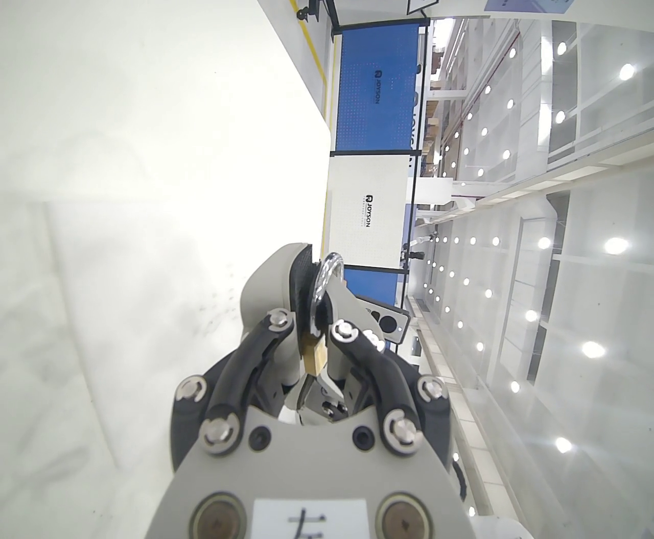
**Is point (560,84) or the brass lock at (316,352) the nearer one?
1) the brass lock at (316,352)
2) point (560,84)**
1) the brass lock at (316,352)

**For this image, is the camera closer to point (454,66) or not, when compared with point (246,173)?
1) No
2) Yes**
1) No

**Between point (97,282) and point (510,252), what's closest to the camera?
1) point (510,252)
2) point (97,282)**
2) point (97,282)

**Camera distance of point (506,84)?
1) 18.82 m
2) 2.01 m
3) 4.24 m
4) 8.93 m**
3) 4.24 m

**For this image, determine the depth of point (492,114).
1) 3.07 m
2) 1.33 m
3) 4.65 m
4) 2.02 m**
3) 4.65 m

